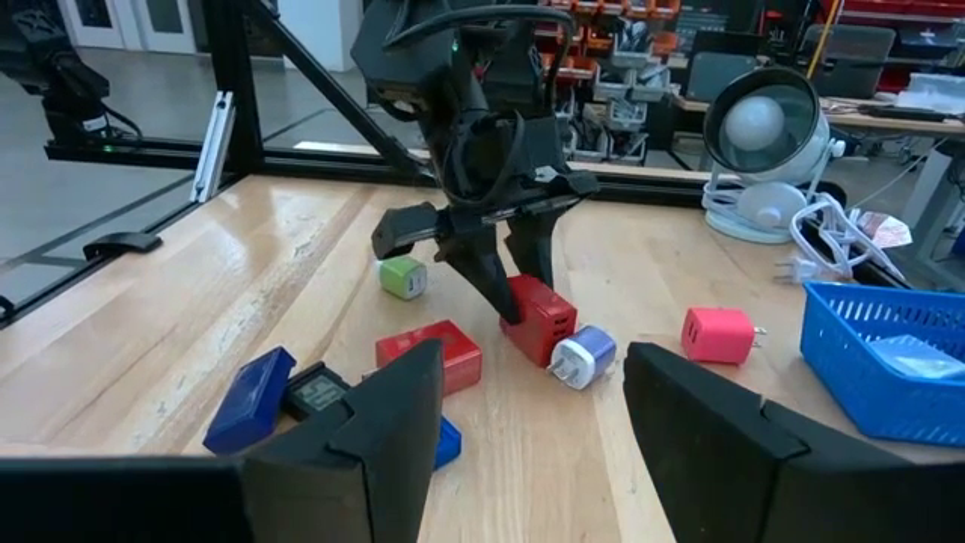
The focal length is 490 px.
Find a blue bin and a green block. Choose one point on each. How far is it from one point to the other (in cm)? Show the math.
Blue bin: at (902, 408), depth ≈ 28.4 cm
Green block: at (403, 276), depth ≈ 40.5 cm
Gap across the image ≈ 32.1 cm
Depth gap = 40.5 - 28.4 = 12.1 cm
Straight-line distance = √(gap across the image² + depth gap²) = √(32.1² + 12.1²) = 34.3 cm
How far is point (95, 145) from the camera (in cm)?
67.1
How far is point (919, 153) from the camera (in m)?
3.605
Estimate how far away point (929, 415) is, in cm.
28.4
